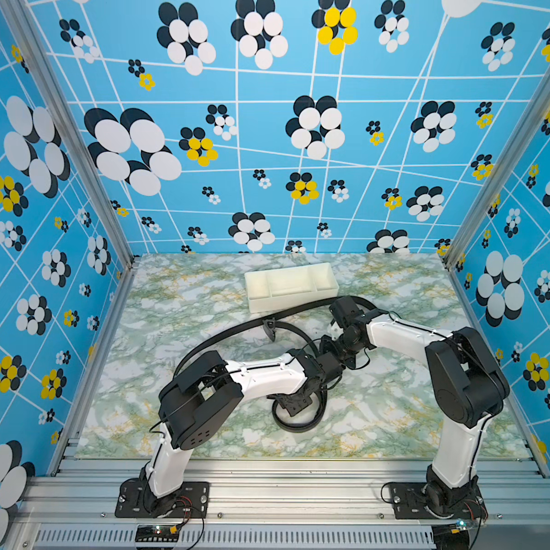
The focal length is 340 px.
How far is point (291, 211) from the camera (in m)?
1.12
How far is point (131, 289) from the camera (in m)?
1.16
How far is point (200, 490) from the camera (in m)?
0.76
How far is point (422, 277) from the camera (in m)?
1.18
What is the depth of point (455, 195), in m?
1.06
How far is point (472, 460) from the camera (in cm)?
59.9
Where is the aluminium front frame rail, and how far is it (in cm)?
(260, 505), 75.0 cm
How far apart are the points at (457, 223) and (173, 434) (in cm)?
110.7
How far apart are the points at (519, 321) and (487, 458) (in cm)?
39.1
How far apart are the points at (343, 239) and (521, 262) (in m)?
0.52
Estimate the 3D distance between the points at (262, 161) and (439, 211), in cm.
60.2
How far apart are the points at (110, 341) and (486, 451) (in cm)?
106.5
